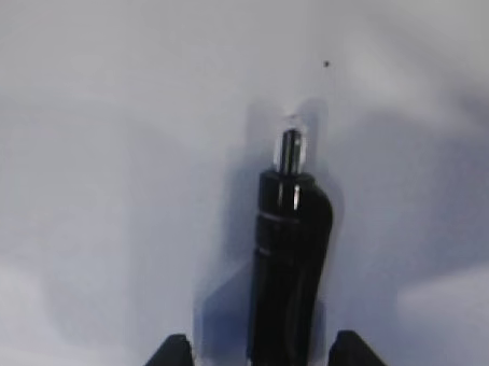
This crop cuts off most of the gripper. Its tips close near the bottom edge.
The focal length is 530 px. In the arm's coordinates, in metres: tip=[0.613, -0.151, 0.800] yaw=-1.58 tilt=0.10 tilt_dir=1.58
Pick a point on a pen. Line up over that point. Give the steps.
Pen: pixel (281, 312)
Where the gripper would land: (256, 348)
Gap right in the image ≈ 0.006 m
Gap up in the image ≈ 0.012 m
Image right, in the arm's axes = (cos(yaw), sin(yaw)) = (cos(-1.58), sin(-1.58)) = (-0.009, -1.000)
Image up, in the arm's axes = (-sin(yaw), cos(yaw)) = (1.000, -0.009)
Move = gap right × image right + gap up × image up = 0.006 × (-0.009, -1.000) + 0.012 × (1.000, -0.009) = (0.012, -0.006) m
Goal = tip + move = (0.613, -0.151) + (0.012, -0.006) = (0.625, -0.157) m
Length of the move = √(0.012² + (-0.006)²) = 0.013 m
Lined up to begin with (within 0.02 m)? 0.013 < 0.02, so yes
